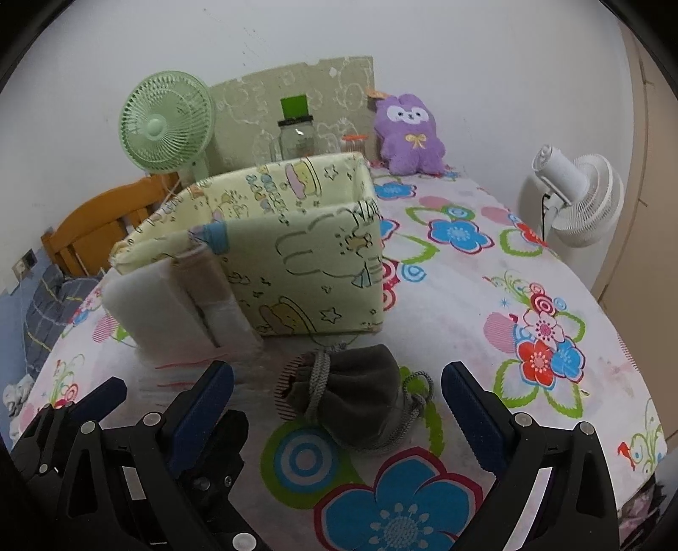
Q: Can you see whether the point at (273, 488) or the point at (525, 249) is farther from the camera?
A: the point at (525, 249)
Q: What distance is the point at (454, 458) from the camera at?
A: approx. 11.0 centimetres
Q: Taking depth into account, what's the distance between the point at (438, 311) and the point at (273, 488)?
A: approx. 17.0 centimetres
Q: camera to the point at (363, 379) distance pls
A: approx. 12.3 centimetres
Q: Please give distance of the point at (343, 189) from the point at (454, 458).
A: approx. 25.2 centimetres
Q: Quick one: the point at (332, 110) or the point at (343, 189), which is farther out from the camera?
A: the point at (332, 110)
Q: Estimate how far from the lens the point at (438, 311) is.
A: approx. 19.5 centimetres
